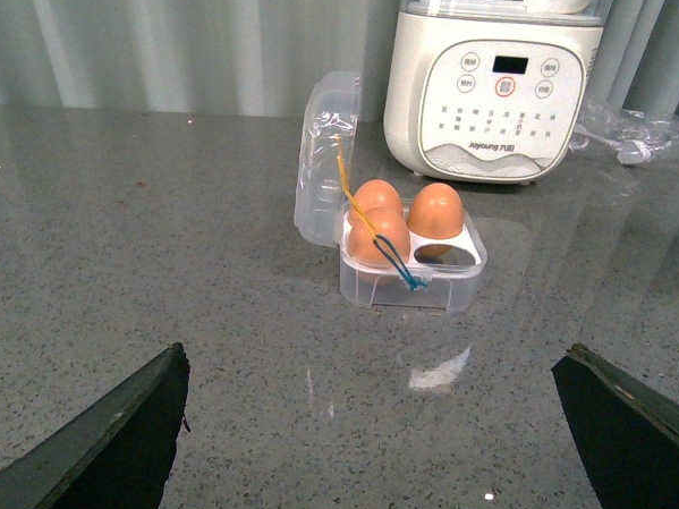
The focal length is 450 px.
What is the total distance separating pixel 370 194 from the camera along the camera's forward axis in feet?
1.10

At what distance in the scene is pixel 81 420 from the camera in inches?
2.84

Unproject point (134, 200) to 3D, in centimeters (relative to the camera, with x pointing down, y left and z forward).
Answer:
(-5.5, 20.8, 45.6)

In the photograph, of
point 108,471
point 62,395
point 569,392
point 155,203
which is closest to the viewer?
point 108,471

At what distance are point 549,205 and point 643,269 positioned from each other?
12.9cm

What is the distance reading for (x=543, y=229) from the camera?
0.45 m

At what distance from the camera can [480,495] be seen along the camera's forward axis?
0.20m

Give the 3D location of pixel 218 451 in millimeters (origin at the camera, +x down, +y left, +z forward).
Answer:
(95, 59, 215)

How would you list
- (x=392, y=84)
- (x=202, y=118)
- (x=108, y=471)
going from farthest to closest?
(x=202, y=118), (x=392, y=84), (x=108, y=471)

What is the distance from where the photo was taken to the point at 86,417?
0.238 feet

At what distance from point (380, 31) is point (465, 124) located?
11.96 inches

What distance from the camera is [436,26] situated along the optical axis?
0.44 meters

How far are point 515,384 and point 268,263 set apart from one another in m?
0.20

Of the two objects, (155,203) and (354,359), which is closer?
(354,359)

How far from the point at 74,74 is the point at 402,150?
55.6 cm

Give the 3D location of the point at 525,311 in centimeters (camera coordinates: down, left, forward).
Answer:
(4.1, -13.5, 32.8)

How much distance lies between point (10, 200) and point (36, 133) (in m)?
0.25

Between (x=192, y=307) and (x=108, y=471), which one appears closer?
(x=108, y=471)

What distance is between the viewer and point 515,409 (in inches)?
9.79

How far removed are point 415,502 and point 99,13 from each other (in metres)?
0.77

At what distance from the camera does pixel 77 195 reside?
456 mm

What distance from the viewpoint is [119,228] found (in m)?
0.40

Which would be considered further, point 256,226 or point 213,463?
point 256,226
